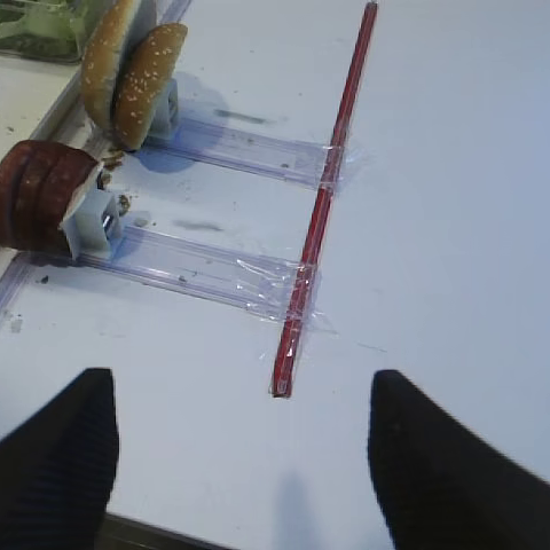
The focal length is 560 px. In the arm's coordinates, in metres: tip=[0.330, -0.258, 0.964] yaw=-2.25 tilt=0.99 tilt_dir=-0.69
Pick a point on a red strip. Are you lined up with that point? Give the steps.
Red strip: at (317, 224)
Where the gripper would land, going straight down: (234, 542)
Error right in the image ~ 0.052 m
Error up in the image ~ 0.189 m
Image right, in the arm's axes = (cos(yaw), sin(yaw)) = (cos(-2.25), sin(-2.25)) = (-0.628, -0.778)
Image up, in the arm's axes = (-sin(yaw), cos(yaw)) = (0.778, -0.628)
Move = error right * image right + error up * image up = 0.052 * (-0.628, -0.778) + 0.189 * (0.778, -0.628) = (0.114, -0.159) m
New position = tip + move = (0.330, -0.258) + (0.114, -0.159) = (0.444, -0.417) m
Distance to move = sqrt(0.114**2 + (-0.159)**2) = 0.196 m
Lined up (within 0.02 m)? 0.196 >= 0.02, so no
